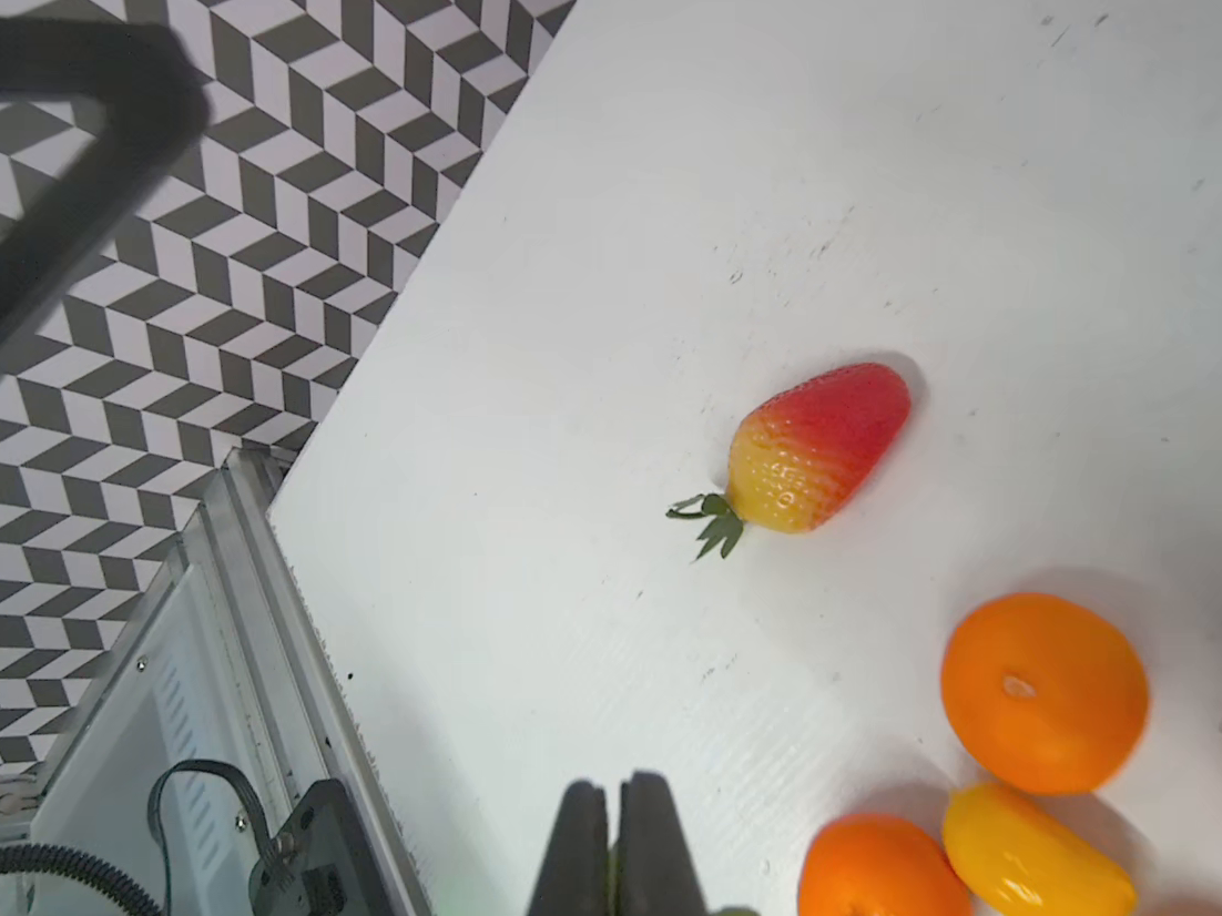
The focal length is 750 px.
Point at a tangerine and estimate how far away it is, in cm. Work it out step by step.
Location: (1044, 672)
Edge pixels: (994, 775), (1088, 611)
Size in the image = sqrt((1088 - 994)^2 + (775 - 611)^2) = 189 px
Real size ≈ 4.3 cm
Distance from the camera = focal length * real size / size in the image = 750 * 4.3 / 189 = 17.1 cm
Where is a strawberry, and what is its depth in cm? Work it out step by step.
Location: (806, 446)
Edge pixels: (701, 554), (889, 367)
Size in the image = sqrt((889 - 701)^2 + (554 - 367)^2) = 265 px
Real size ≈ 8.1 cm
Distance from the camera = focal length * real size / size in the image = 750 * 8.1 / 265 = 22.9 cm
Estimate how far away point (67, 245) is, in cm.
12.2
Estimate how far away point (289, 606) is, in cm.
40.1
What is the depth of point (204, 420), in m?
0.477
